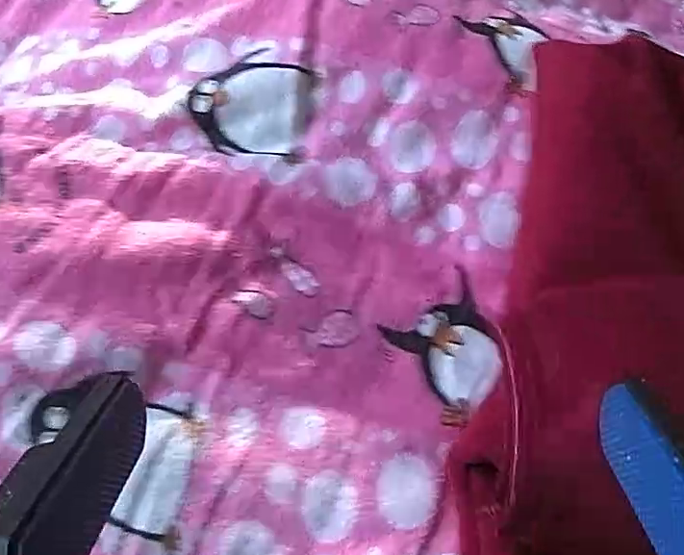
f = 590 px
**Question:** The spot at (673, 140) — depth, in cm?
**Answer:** 20.2 centimeters

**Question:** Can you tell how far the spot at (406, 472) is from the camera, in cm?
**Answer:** 17.7 centimeters

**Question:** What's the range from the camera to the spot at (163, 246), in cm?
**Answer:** 19.0 centimeters

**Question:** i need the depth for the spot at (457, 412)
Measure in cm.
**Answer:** 19.0 centimeters

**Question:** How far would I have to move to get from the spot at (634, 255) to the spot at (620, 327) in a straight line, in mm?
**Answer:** 26 millimeters

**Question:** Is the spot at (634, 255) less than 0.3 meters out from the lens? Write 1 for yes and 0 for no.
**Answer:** 1

